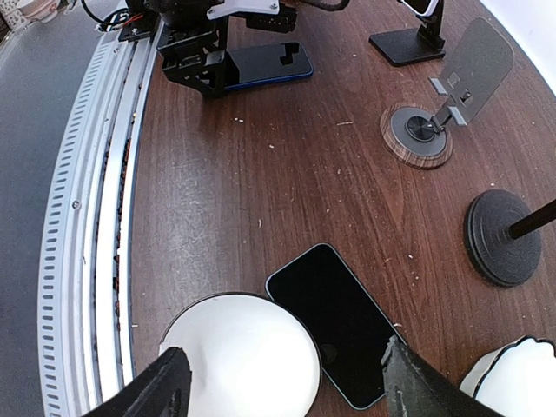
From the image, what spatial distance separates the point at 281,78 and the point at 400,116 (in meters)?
0.151

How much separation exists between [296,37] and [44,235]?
43.0 cm

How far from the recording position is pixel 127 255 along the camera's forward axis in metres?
0.267

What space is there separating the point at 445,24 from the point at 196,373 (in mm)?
627

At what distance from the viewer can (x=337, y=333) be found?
233 mm

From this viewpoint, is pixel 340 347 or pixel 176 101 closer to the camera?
pixel 340 347

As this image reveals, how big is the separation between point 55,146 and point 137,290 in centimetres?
24.8

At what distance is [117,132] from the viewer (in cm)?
32.5

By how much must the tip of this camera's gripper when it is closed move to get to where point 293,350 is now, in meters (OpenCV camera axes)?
(0.006, 0.040, 0.086)

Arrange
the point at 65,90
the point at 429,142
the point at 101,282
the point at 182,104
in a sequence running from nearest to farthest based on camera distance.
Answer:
the point at 101,282 → the point at 429,142 → the point at 182,104 → the point at 65,90

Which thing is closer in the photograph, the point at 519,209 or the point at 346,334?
the point at 346,334

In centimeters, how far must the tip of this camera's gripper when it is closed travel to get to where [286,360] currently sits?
9.6

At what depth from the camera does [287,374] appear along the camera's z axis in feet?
0.566

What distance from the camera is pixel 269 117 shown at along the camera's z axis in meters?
0.326

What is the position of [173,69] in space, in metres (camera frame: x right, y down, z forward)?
(-0.112, -0.140, 0.267)

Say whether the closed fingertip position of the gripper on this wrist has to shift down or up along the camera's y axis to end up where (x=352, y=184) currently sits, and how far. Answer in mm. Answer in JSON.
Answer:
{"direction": "up", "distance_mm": 77}

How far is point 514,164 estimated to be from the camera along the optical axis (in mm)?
304

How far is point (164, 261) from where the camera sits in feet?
0.870

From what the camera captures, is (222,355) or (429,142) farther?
(429,142)

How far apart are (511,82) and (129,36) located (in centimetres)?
64.9

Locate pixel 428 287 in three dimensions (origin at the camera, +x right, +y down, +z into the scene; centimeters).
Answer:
(14.0, 7.8, 25.2)

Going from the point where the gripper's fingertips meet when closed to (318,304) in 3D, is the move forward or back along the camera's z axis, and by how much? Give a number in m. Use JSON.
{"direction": "forward", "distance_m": 0.151}

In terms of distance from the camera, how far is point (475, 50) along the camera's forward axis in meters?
0.211

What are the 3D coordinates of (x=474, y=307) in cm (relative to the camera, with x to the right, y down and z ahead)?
(19.4, 10.1, 24.2)

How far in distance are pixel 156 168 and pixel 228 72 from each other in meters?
0.148

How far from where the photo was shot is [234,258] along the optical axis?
0.266 metres

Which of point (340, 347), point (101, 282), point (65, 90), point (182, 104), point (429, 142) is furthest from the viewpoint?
point (65, 90)
